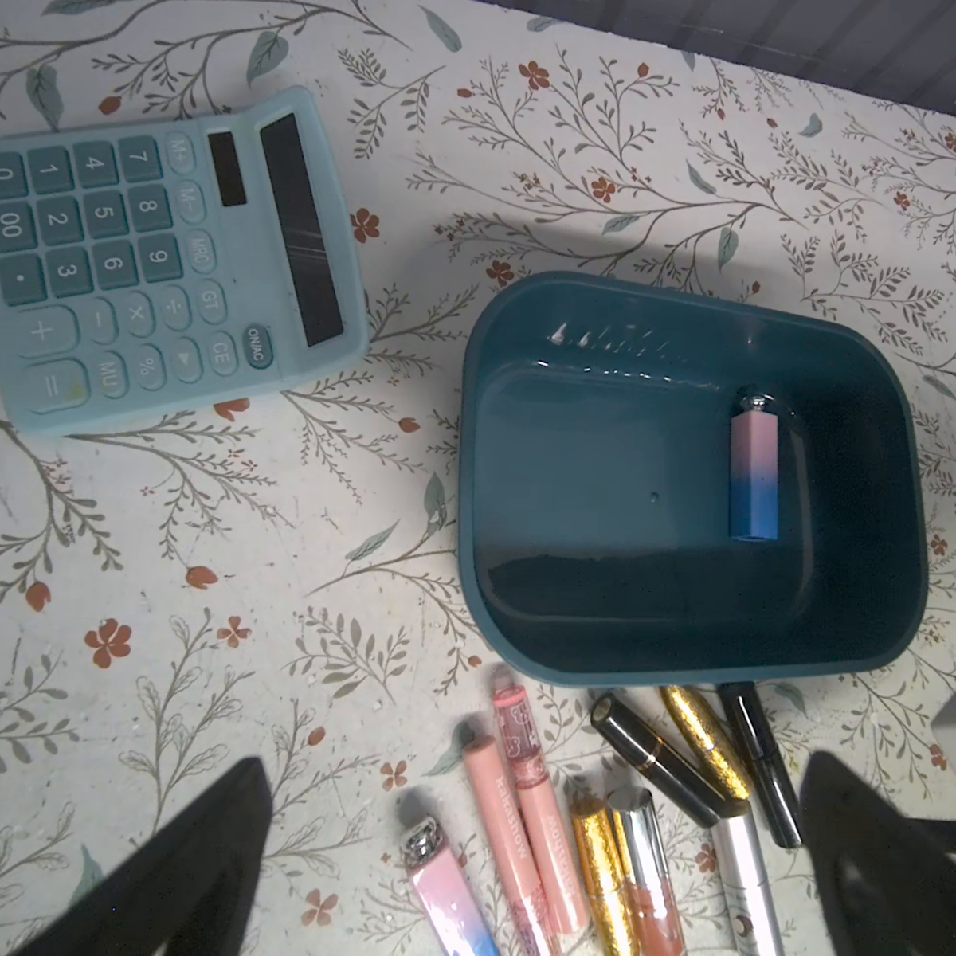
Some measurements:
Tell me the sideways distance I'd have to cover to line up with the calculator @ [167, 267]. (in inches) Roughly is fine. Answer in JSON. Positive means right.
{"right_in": -6}
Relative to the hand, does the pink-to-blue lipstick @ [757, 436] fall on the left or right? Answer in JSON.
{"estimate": "right"}
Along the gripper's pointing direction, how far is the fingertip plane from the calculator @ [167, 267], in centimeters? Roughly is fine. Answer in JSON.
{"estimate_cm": 18}
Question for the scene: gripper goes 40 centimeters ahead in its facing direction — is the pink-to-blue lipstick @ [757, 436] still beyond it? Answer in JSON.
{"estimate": false}
